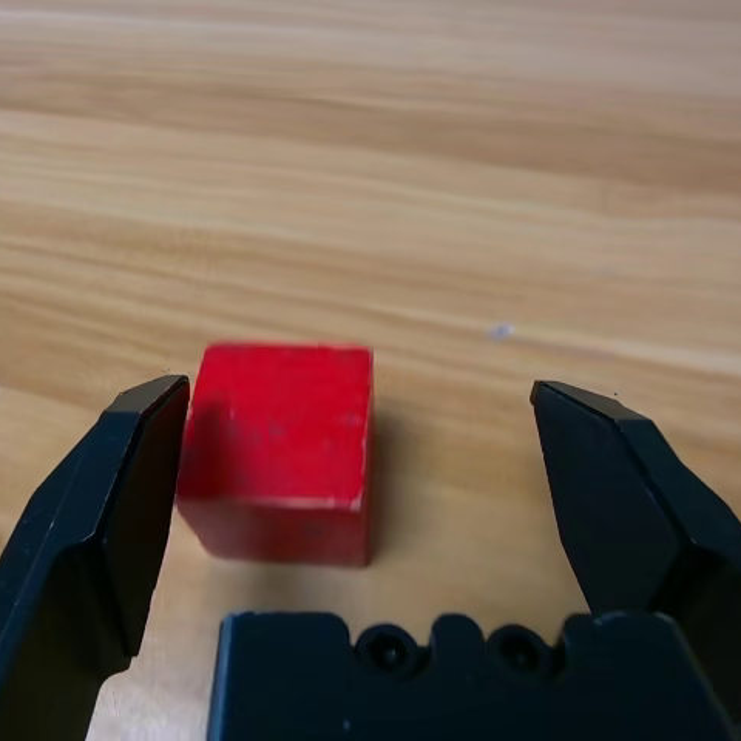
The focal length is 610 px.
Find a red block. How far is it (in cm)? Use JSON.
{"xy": [275, 454], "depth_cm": 12.1}
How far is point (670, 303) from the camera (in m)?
0.172
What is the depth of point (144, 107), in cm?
27.9
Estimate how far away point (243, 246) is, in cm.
21.3
